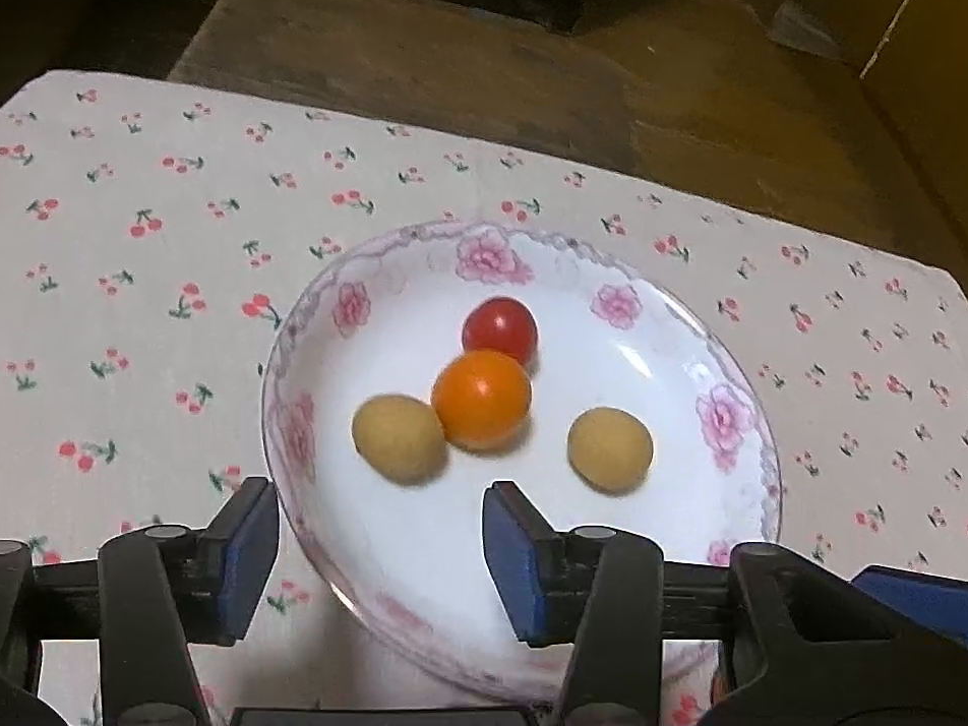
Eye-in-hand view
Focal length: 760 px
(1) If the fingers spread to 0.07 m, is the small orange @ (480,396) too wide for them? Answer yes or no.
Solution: no
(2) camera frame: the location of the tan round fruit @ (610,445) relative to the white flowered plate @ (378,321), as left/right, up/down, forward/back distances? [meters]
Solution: right: 0.080, down: 0.043 and back: 0.028
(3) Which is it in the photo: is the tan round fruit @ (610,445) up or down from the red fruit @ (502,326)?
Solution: down
